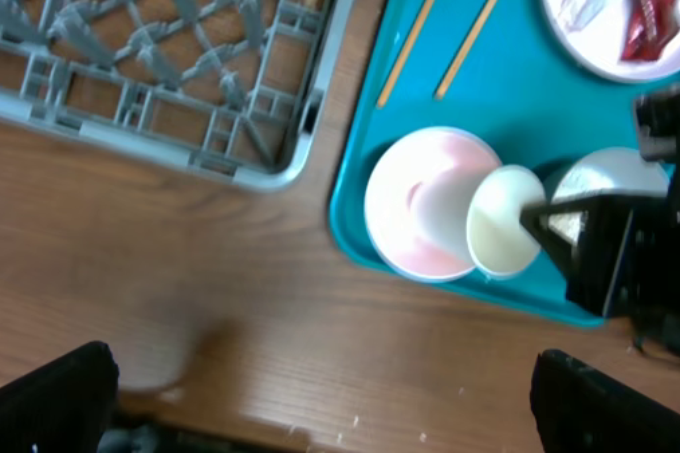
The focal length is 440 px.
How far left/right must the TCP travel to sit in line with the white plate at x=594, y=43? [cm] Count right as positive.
+24

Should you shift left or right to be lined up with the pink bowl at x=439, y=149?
right

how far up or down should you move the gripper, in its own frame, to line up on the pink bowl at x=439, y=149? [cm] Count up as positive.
-4

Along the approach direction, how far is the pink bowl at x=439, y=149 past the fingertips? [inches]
11

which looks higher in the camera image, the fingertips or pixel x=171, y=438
The fingertips.

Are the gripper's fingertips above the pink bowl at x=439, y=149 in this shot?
No.

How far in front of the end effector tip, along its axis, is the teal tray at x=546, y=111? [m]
0.33

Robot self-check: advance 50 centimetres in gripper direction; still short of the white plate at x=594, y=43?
No.

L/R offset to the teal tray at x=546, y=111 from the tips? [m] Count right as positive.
+0.20

